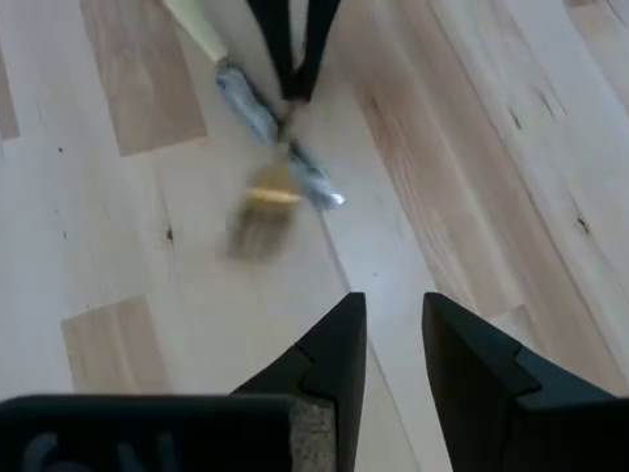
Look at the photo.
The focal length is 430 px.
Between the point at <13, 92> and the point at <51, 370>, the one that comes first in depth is the point at <51, 370>.
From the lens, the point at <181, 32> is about 25.9 cm away.
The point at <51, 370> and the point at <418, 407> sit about 17.0 cm from each other.
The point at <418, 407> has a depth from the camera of 20.4 cm.
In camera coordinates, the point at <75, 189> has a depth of 22.8 cm.
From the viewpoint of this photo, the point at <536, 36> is 27.7 cm away.
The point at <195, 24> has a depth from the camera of 26.2 cm.
